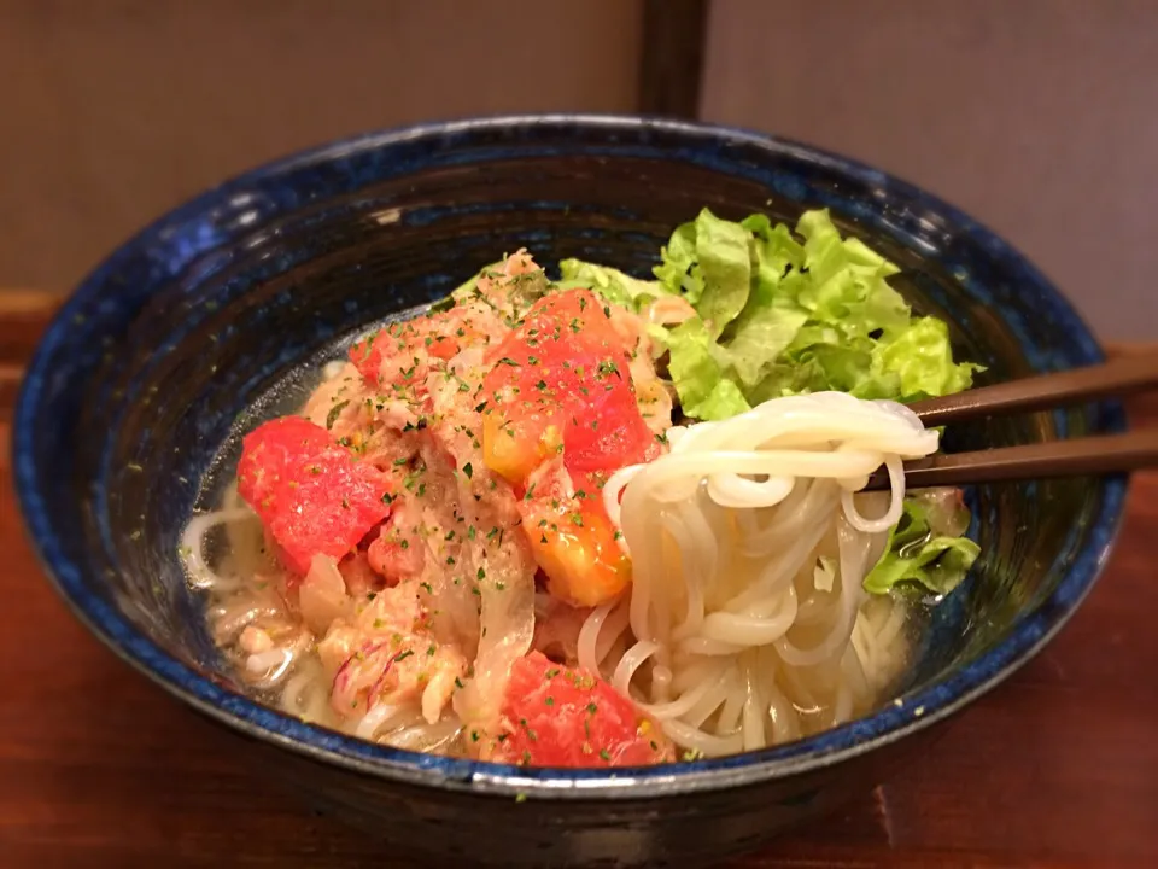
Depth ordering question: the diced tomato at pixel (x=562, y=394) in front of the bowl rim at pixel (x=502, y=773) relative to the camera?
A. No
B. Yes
A.
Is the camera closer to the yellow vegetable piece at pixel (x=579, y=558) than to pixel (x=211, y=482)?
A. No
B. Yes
B.
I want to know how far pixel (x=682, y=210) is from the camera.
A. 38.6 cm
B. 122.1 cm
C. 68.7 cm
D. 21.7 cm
A.
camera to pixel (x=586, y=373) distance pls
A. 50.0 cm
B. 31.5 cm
B.
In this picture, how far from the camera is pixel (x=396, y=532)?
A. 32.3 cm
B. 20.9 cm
A.
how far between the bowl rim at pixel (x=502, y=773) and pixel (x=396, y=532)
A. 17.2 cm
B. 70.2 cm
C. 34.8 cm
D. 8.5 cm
D.
